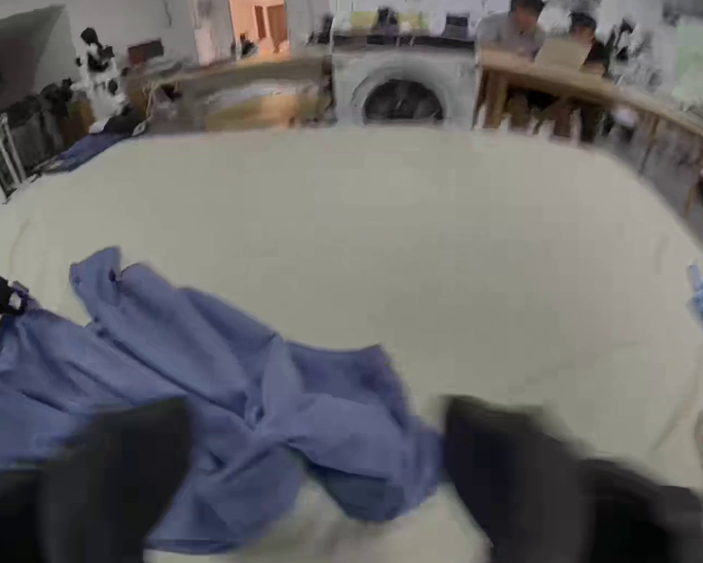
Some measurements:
Would you say the surface at (558,408) is behind the surface at (103,81), depth-wise, from the camera's view? Answer yes or no. Answer: no
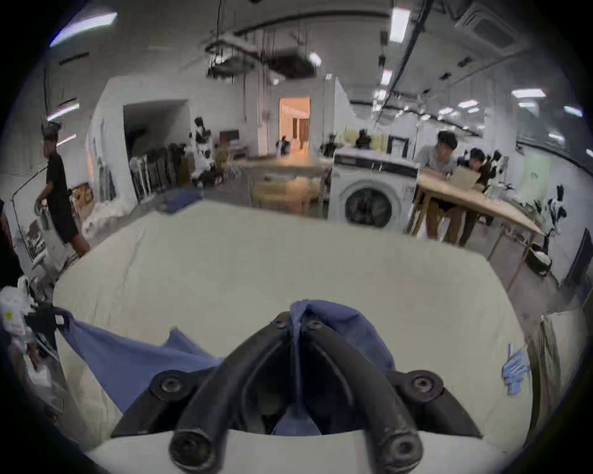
Would you say the surface at (443,291) is behind the surface at (171,173), depth-wise, from the camera's view? Answer yes or no. Answer: no
